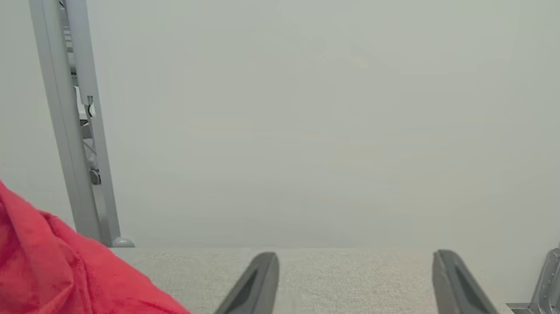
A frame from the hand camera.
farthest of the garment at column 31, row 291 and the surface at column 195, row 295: surface at column 195, row 295
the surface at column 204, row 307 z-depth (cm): 32.7
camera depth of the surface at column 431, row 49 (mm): 645
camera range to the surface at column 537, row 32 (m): 0.632
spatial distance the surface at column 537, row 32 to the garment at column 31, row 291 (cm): 76.3
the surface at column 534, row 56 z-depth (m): 0.641
